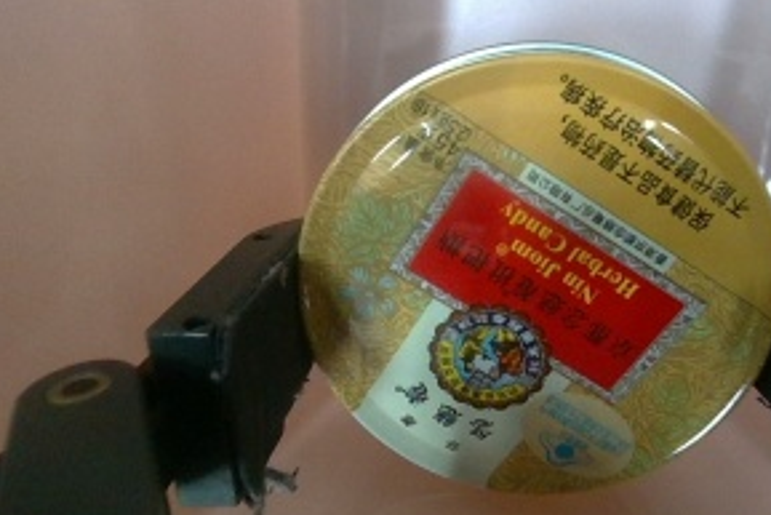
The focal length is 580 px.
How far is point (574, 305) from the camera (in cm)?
8.2
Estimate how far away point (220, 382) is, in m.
0.068
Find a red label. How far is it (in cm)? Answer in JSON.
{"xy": [500, 257], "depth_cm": 8.1}
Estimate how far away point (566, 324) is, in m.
0.083
